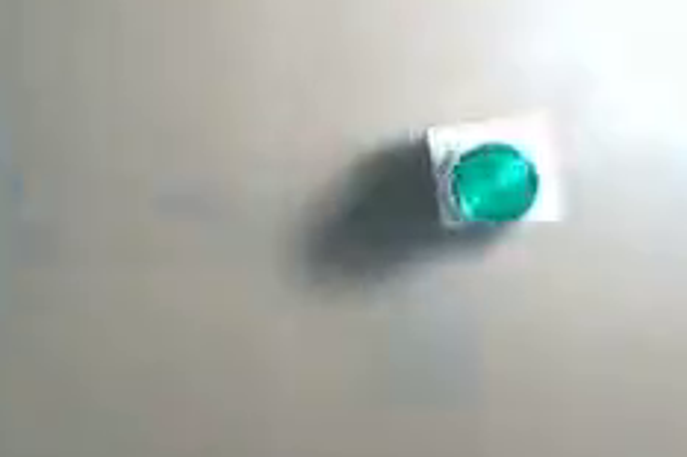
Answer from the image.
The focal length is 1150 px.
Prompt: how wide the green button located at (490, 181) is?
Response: 0.9 in

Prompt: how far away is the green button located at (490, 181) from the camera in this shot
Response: 12.1 in

